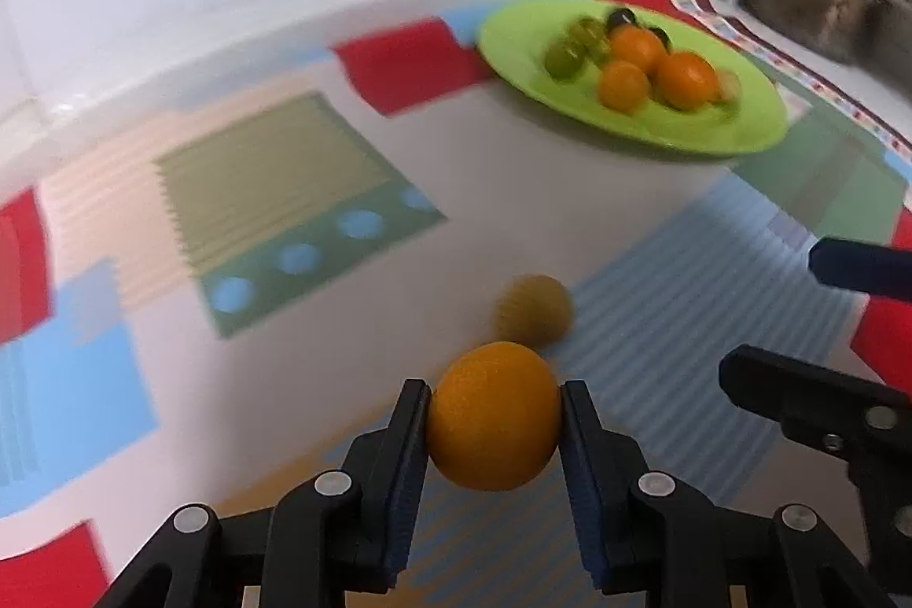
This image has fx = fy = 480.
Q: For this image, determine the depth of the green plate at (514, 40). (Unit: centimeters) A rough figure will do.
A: 29 centimeters.
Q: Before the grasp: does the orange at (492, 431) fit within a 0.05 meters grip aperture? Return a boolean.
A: True
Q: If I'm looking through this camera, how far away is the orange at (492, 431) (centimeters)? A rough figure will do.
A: 10 centimeters.
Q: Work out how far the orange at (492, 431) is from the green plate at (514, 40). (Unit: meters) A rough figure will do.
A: 0.27 meters.
